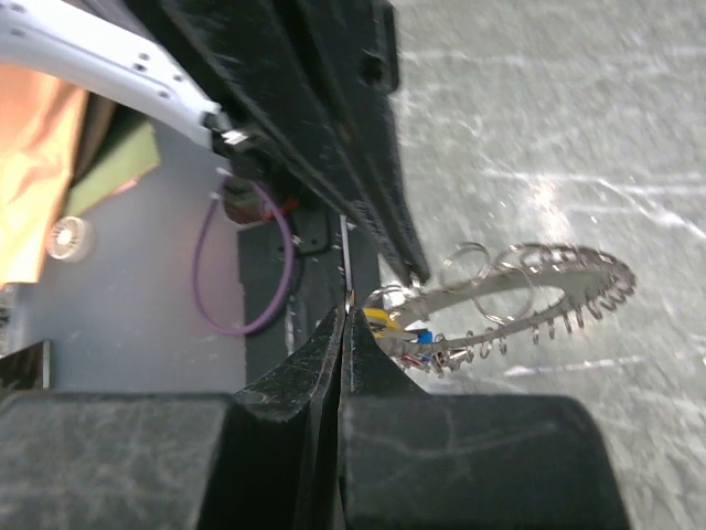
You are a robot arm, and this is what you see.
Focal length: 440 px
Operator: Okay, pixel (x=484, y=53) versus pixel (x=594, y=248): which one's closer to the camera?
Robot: pixel (x=594, y=248)
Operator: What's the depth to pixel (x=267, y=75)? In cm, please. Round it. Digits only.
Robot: 12
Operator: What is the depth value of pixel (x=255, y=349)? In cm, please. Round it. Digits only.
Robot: 46
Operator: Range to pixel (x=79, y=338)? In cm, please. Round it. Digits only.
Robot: 55
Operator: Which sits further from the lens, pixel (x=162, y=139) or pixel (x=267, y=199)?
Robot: pixel (x=162, y=139)
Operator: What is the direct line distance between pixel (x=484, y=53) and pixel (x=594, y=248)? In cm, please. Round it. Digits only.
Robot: 25
